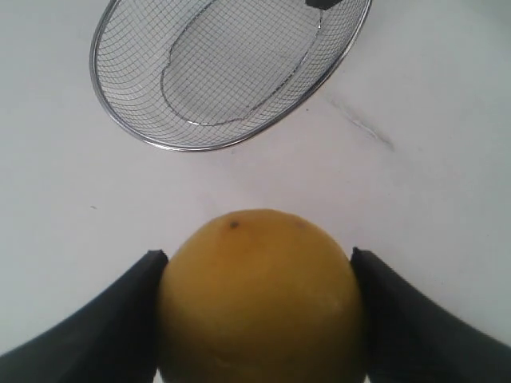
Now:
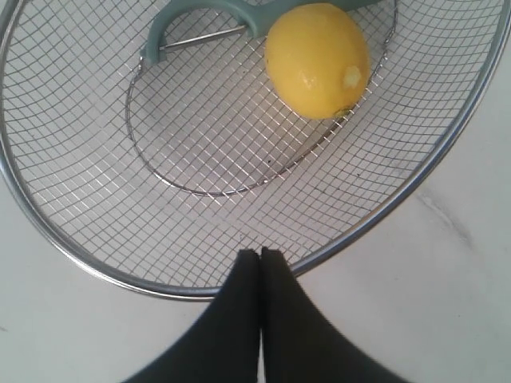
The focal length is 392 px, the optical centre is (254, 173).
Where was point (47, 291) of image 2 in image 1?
[119, 188]
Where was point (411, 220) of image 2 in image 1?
[346, 135]
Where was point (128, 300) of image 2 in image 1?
[165, 191]
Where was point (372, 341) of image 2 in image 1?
[324, 211]
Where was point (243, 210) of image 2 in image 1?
[233, 135]
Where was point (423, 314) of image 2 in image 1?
[360, 193]
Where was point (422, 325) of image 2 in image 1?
[360, 200]
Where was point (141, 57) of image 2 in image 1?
[169, 55]
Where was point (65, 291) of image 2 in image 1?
[129, 188]
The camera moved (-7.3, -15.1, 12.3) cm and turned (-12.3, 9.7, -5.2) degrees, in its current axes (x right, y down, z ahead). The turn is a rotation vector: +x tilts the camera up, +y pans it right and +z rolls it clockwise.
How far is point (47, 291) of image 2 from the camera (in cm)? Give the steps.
Same point in image 1: (119, 188)
Lens distortion: small
Corrected for the turn = (119, 188) rotated by (12.3, -9.7, 5.2) degrees = (39, 84)
Disparity in y = 84 - 291 = -207 px
Pixels from centre = 84 - 173 = -89 px
Depth = (focal length × move down - pixels from centre × move ahead) / disparity = (392 × (-15.1) - (-89) × 12.3) / (-207) = (-5919.2 - (-1094.7)) / (-207) = -4824.5 / (-207) = 23.3 cm
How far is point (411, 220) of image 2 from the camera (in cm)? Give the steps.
Same point in image 1: (346, 135)
Lens distortion: small
Corrected for the turn = (346, 135) rotated by (12.3, -9.7, 5.2) degrees = (287, 55)
Disparity in y = 55 - 220 = -165 px
Pixels from centre = 55 - 173 = -118 px
Depth = (focal length × move down - pixels from centre × move ahead) / disparity = (392 × (-15.1) - (-118) × 12.3) / (-165) = (-5919.2 - (-1451.4)) / (-165) = -4467.8 / (-165) = 27.1 cm
